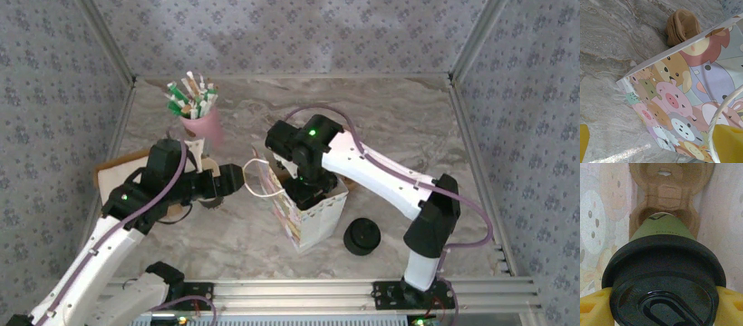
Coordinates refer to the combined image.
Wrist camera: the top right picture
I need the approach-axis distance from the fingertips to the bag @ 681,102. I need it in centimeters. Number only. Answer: 8.8
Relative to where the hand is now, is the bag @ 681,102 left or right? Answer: right
